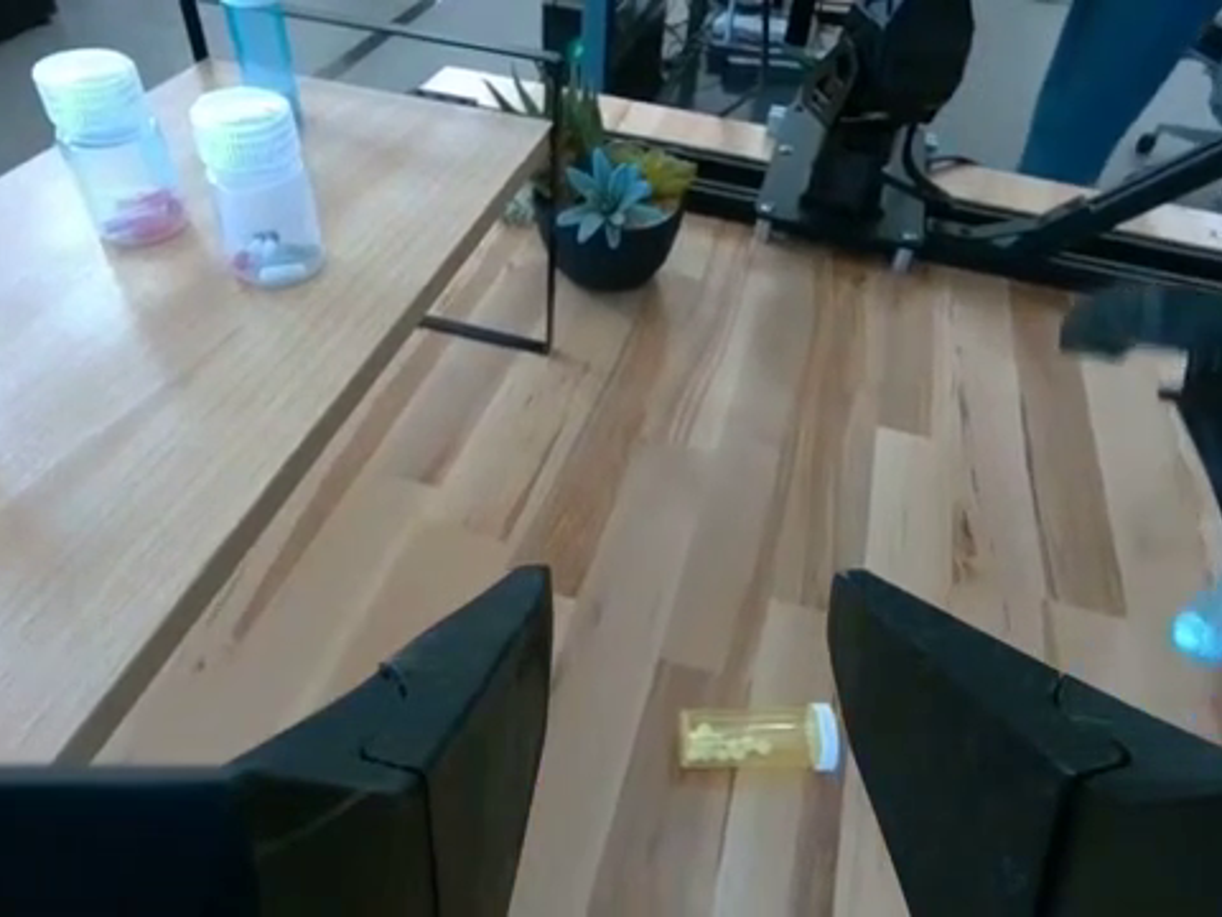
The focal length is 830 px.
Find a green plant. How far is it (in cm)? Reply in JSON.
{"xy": [612, 207], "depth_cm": 50.6}
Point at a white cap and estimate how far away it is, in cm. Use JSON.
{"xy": [92, 90], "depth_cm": 28.4}
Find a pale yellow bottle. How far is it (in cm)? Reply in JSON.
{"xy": [770, 737], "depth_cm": 35.5}
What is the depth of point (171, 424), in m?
0.257
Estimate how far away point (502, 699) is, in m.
0.075
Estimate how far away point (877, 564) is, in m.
0.427
